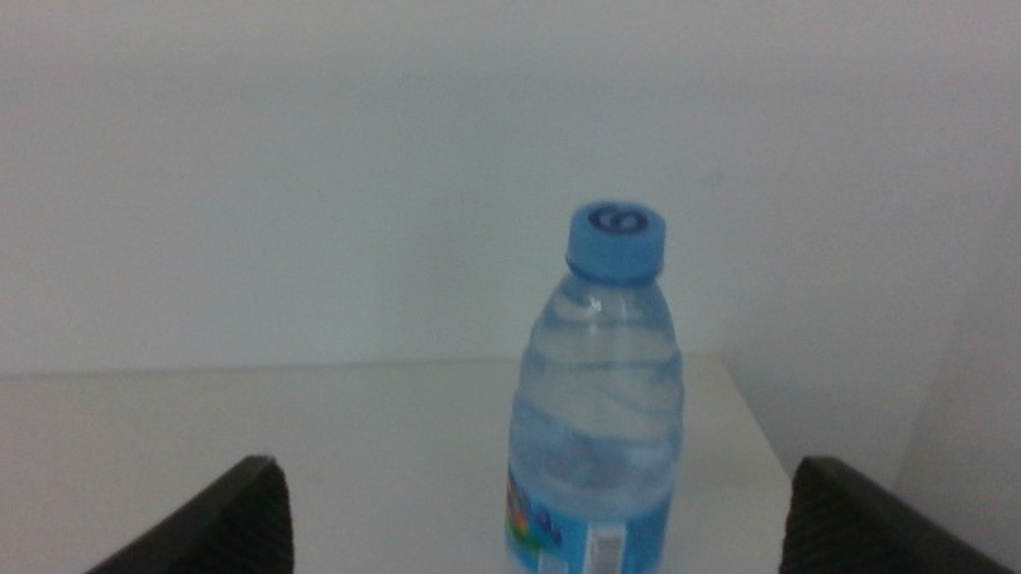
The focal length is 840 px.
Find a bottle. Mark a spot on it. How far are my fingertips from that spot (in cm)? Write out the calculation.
Where the fingertips would meet: pixel (544, 510), depth ~ 11.9 cm
Bottle: pixel (596, 417), depth ~ 29.0 cm
Forward = object depth - fingertip depth = 29.0 - 11.9 = 17.1 cm
Right of the fingertips ~ 2.8 cm
Down from the fingertips ~ 1.4 cm
Straight-line distance = sqrt(forward**2 + right**2 + down**2) = sqrt(17.1**2 + 2.8**2 + 1.4**2) = 17.4 cm
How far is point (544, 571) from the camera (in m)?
0.32
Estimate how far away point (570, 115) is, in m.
0.41
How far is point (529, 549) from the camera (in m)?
0.32
